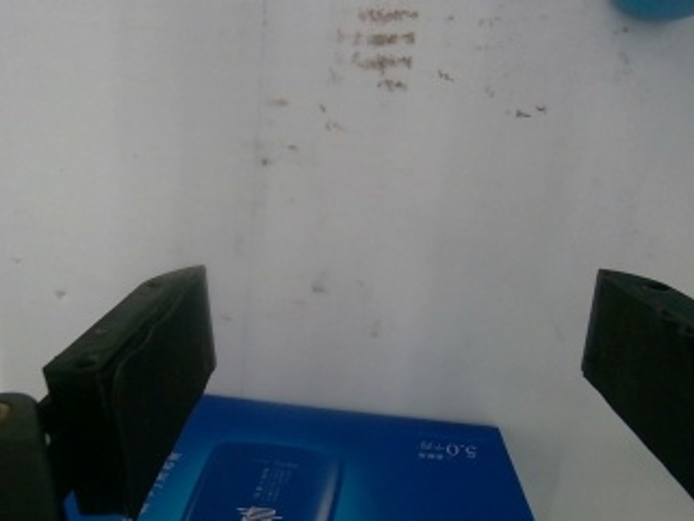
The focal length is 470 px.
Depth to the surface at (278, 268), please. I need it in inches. 10.6 inches
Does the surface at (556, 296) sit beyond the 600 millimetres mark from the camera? no
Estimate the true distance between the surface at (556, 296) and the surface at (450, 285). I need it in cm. 6.0 centimetres
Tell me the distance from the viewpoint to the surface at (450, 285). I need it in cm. 26.6 centimetres
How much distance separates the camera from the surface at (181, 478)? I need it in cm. 22.1 centimetres
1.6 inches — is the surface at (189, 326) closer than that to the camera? no
